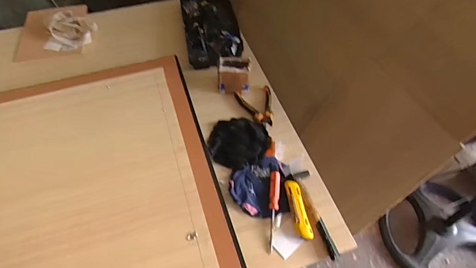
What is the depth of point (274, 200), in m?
0.692
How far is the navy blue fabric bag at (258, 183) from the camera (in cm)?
73.8
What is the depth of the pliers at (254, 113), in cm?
87.6
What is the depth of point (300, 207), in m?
0.696
